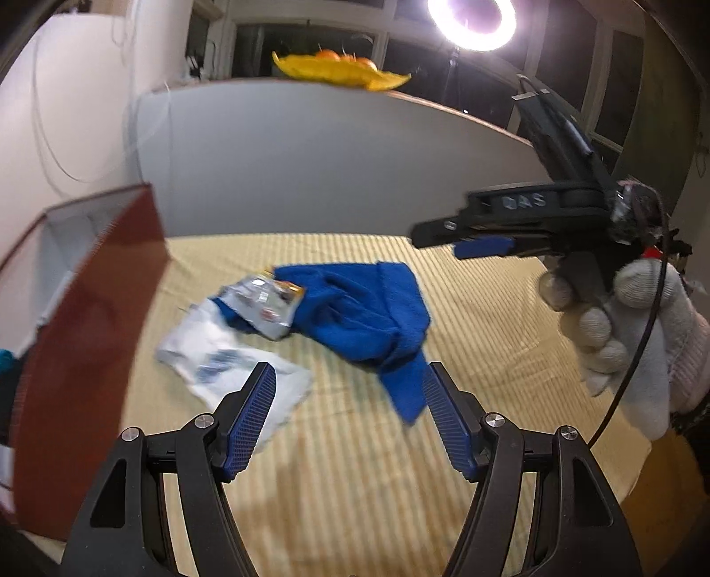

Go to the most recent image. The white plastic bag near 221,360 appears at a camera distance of 0.192 metres.
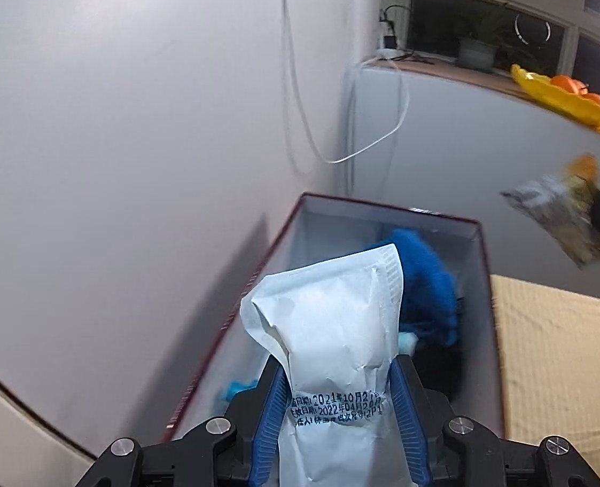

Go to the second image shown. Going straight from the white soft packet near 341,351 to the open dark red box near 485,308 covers 0.177 metres.
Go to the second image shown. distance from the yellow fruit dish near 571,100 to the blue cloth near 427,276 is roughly 0.505 metres
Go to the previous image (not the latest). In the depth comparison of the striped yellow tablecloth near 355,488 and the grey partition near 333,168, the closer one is the striped yellow tablecloth.
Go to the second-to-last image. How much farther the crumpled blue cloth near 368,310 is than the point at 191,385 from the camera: 0.074 metres.
